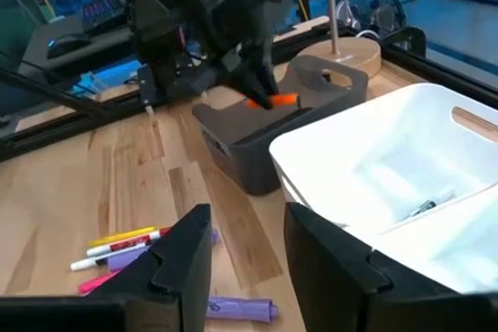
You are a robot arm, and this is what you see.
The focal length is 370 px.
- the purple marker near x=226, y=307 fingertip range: 0.234 meters.
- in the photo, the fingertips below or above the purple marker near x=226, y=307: Above.
